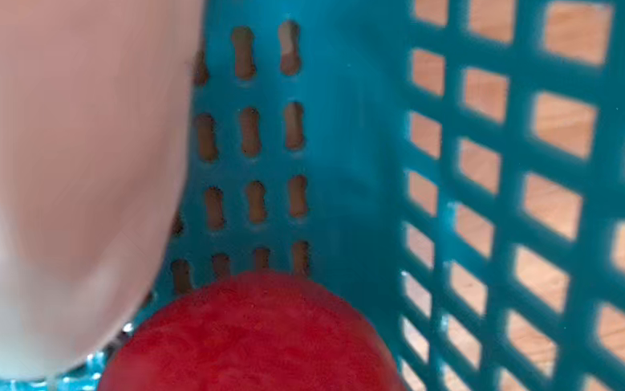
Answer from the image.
Prompt: Point <379, 177> is it farther from camera than point <165, 312>?
a. No
b. Yes
Response: b.

Prompt: does point <350, 62> exceed 6.3cm in distance from the camera
a. Yes
b. No
Response: a.

Prompt: How far back from the lens is point <338, 157>?
a. 11.5cm
b. 16.5cm
c. 23.5cm
d. 8.1cm
Response: a.

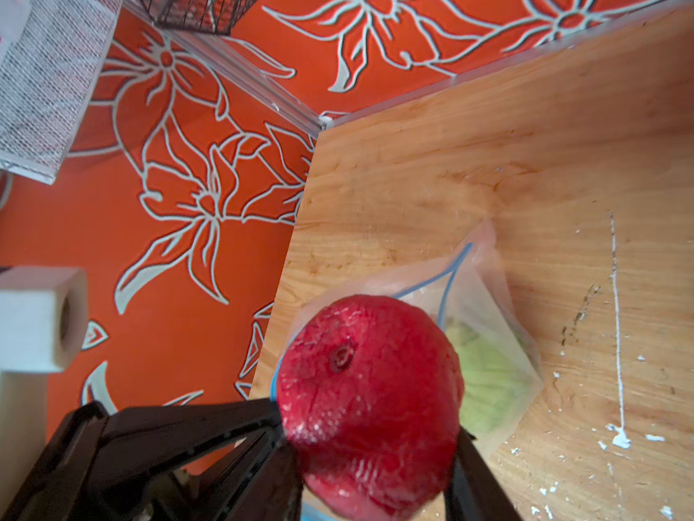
Prompt: Point <600, 193> is it farther from camera than point <92, 362>?
a. No
b. Yes
Response: a.

Prompt: does point <142, 349> exceed 29cm in distance from the camera
a. Yes
b. No
Response: a.

Prompt: How far back from the lens is point <666, 473>?
a. 20.7cm
b. 12.0cm
c. 7.0cm
Response: a.

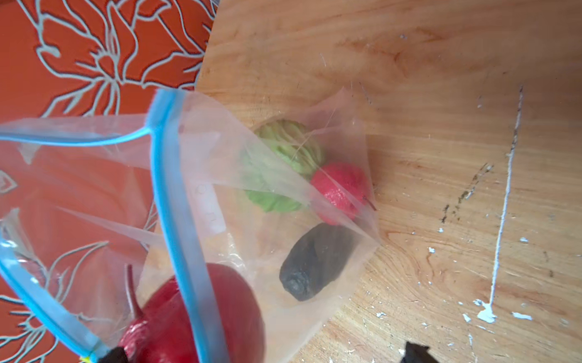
Prompt: Point <573, 310> is it farther from camera than point <454, 12>?
a. No
b. Yes
Response: a.

Prompt: does point <191, 81> exceed 40cm in distance from the camera
a. No
b. Yes
Response: b.

Prompt: How far back from the lens is point <502, 285>?
a. 23.0cm
b. 34.2cm
c. 10.3cm
d. 15.4cm
Response: a.

